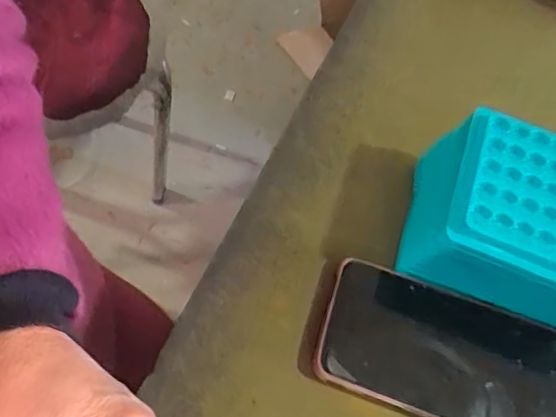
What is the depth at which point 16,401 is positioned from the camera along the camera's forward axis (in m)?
0.192

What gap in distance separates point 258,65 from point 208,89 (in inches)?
7.72

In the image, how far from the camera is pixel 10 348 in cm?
20.0

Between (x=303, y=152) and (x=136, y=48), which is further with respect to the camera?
(x=136, y=48)

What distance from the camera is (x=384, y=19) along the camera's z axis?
0.473 m

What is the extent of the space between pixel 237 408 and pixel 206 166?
894mm

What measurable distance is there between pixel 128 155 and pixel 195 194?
0.781 ft

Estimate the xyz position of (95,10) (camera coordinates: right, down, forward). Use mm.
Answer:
(-252, -273, 723)

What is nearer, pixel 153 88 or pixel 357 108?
pixel 357 108

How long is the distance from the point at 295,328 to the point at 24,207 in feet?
0.588

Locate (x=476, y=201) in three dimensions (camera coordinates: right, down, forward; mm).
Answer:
(105, -4, 313)

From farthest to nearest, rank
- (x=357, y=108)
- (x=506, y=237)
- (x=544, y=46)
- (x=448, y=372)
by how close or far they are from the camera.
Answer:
1. (x=544, y=46)
2. (x=357, y=108)
3. (x=448, y=372)
4. (x=506, y=237)

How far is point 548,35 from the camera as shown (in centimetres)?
49.6

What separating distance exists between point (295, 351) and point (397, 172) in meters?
0.149

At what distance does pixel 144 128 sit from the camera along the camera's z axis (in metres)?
1.191

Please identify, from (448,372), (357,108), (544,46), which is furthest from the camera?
(544,46)

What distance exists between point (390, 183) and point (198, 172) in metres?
0.809

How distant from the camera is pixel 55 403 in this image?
196mm

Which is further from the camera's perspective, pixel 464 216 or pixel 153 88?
pixel 153 88

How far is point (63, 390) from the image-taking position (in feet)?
0.657

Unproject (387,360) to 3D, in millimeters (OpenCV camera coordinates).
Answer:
(62, 89, 336)

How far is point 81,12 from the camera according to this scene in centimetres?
73.0

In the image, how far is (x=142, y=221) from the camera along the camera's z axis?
1095 mm
